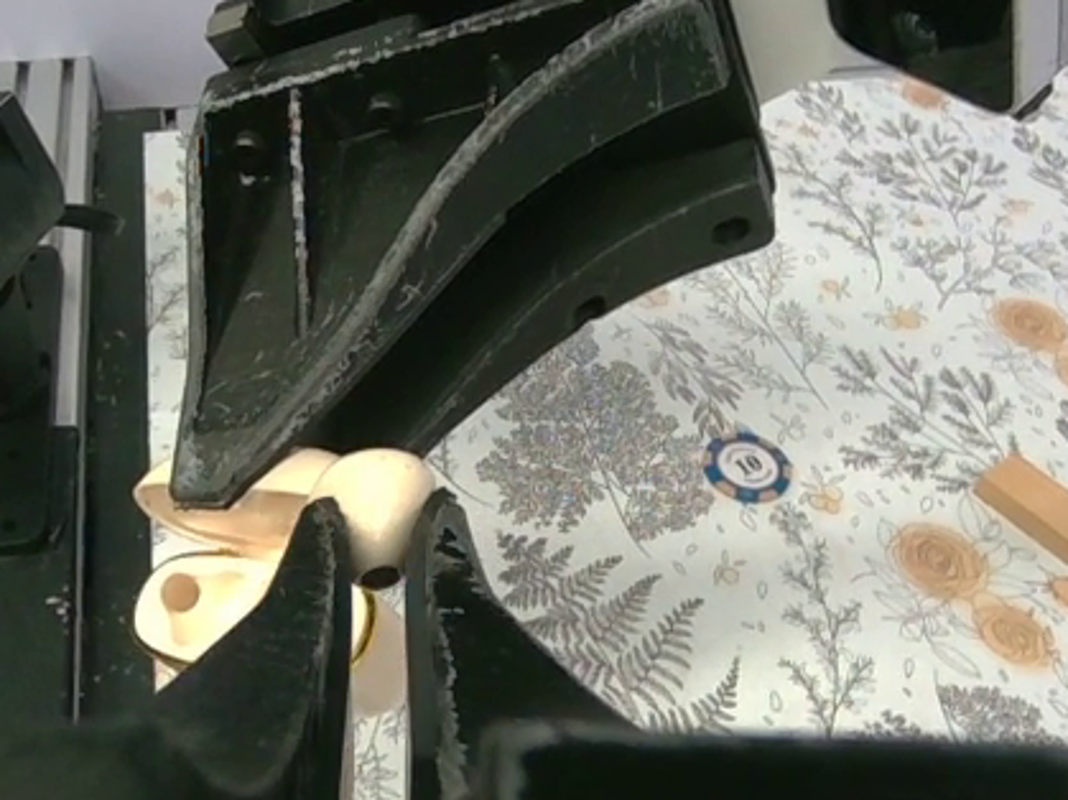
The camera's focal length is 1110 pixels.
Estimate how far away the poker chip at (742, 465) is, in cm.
48.6
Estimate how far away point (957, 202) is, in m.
0.65
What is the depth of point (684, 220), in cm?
21.4
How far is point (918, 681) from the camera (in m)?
0.43
